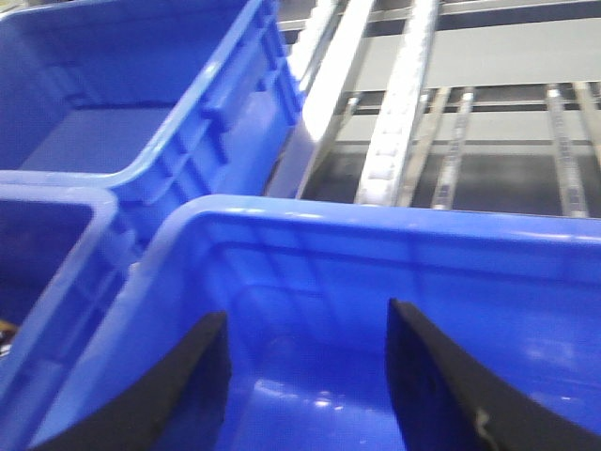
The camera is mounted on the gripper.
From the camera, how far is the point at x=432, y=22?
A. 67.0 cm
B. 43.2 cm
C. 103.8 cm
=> A. 67.0 cm
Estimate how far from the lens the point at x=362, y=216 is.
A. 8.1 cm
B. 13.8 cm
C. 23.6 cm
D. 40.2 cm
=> C. 23.6 cm
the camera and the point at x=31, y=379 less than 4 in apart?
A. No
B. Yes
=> A. No
